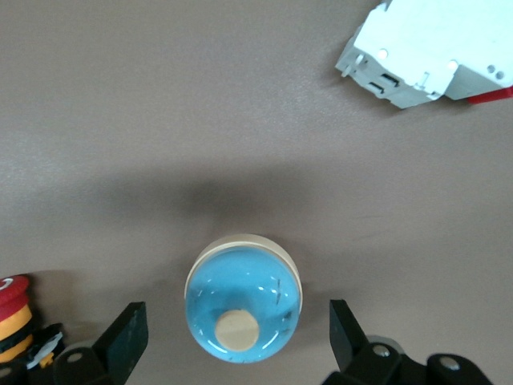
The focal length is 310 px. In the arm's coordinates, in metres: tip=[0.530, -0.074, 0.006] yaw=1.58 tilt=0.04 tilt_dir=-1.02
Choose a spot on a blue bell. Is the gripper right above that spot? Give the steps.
Blue bell: pixel (244, 298)
Where the gripper would land: (237, 306)
Gap right in the image ≈ 0.005 m
Gap up in the image ≈ 0.015 m
Image right, in the arm's axes = (cos(yaw), sin(yaw)) = (cos(1.58), sin(1.58)) = (-0.009, 1.000)
Image up, in the arm's axes = (-sin(yaw), cos(yaw)) = (-1.000, -0.009)
Move = gap right · image right + gap up · image up = 0.005 · (-0.009, 1.000) + 0.015 · (-1.000, -0.009) = (-0.015, 0.005) m
New position = tip + move = (0.530, -0.074) + (-0.015, 0.005) = (0.515, -0.069) m
Distance to move = √((-0.015)² + 0.005²) = 0.016 m
Lined up (within 0.02 m)? 0.016 < 0.02, so yes
